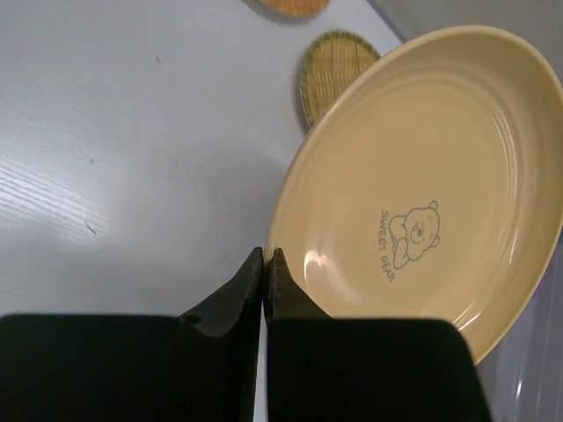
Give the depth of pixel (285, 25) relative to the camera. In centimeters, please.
41.5
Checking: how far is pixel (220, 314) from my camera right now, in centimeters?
7.8
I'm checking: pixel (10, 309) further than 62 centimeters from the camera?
no
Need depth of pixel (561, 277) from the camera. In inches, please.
30.1
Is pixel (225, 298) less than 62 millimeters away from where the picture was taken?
no
